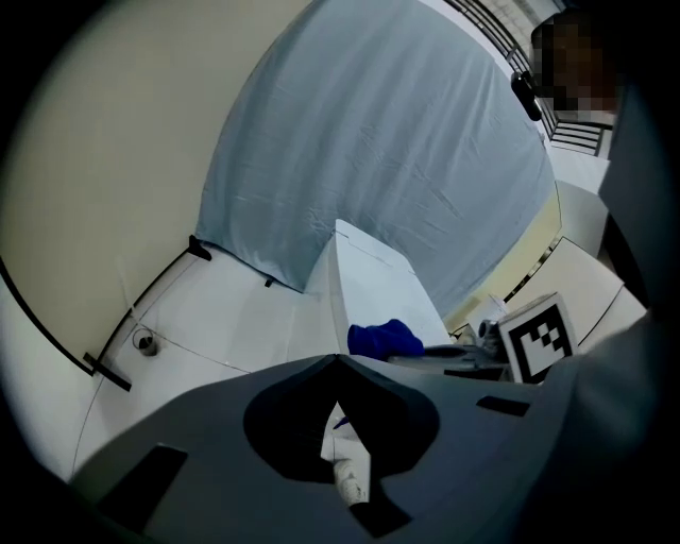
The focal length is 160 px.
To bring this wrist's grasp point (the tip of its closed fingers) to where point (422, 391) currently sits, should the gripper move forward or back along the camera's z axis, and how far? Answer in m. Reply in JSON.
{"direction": "back", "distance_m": 0.055}

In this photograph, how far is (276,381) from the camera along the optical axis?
0.066 meters

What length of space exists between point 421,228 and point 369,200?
322mm

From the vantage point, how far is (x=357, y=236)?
601 millimetres

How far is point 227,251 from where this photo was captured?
840mm

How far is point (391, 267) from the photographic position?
565 millimetres

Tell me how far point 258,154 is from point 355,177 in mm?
452

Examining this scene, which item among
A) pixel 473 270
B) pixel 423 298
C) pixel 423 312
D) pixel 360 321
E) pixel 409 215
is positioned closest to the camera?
pixel 360 321

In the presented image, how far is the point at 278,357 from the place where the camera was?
599 millimetres

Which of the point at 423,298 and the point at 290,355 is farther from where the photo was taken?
the point at 290,355

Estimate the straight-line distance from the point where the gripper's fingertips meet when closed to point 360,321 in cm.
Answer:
17.1

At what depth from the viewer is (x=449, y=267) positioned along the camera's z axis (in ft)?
3.095

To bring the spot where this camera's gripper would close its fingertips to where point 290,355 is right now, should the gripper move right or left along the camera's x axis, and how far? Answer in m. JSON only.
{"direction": "left", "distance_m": 0.212}

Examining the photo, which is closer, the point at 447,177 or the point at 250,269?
the point at 447,177

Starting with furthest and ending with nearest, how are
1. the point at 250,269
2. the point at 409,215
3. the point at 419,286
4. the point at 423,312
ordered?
the point at 250,269
the point at 409,215
the point at 419,286
the point at 423,312

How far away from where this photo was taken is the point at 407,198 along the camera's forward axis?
700 millimetres

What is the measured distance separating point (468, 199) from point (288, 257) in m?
1.030

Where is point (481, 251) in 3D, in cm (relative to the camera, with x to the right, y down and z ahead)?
(97.1, -12.7, 89.4)

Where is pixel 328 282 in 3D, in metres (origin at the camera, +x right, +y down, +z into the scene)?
(-0.031, 0.033, 0.419)

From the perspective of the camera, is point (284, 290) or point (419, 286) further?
point (284, 290)

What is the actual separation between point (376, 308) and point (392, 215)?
1.870ft

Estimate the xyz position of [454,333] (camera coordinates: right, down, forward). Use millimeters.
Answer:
(1161, 652, 1384)

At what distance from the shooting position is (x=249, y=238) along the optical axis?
30.92 inches

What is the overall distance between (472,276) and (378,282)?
109.0 centimetres

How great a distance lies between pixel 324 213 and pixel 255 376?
28.84 inches

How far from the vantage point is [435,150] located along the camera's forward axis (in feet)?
1.891

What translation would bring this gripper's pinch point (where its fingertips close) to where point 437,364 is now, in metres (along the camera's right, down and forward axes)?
(0.086, 0.040, 0.019)
